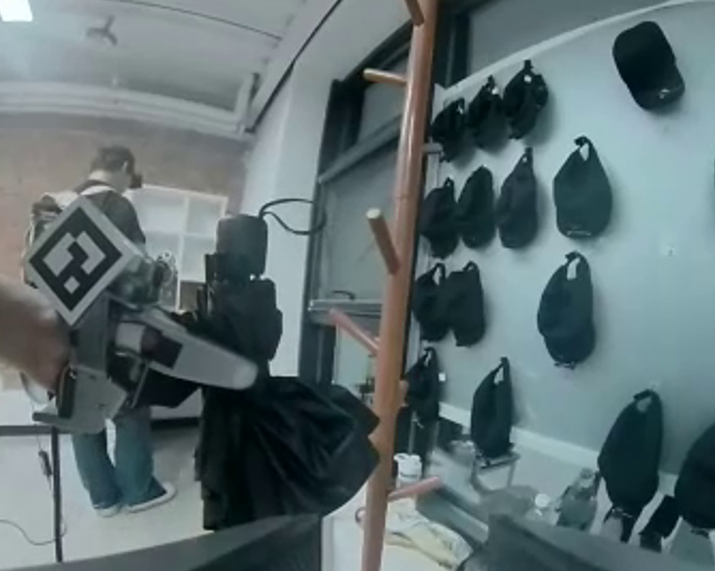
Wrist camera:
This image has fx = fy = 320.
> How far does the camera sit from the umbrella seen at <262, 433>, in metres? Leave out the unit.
0.230
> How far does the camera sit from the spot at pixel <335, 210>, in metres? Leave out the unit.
1.897
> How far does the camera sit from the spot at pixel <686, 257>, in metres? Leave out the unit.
0.490
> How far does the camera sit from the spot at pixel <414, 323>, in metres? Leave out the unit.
1.178
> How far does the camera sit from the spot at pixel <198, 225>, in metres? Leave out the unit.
2.573
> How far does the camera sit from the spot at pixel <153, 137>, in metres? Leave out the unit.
2.582
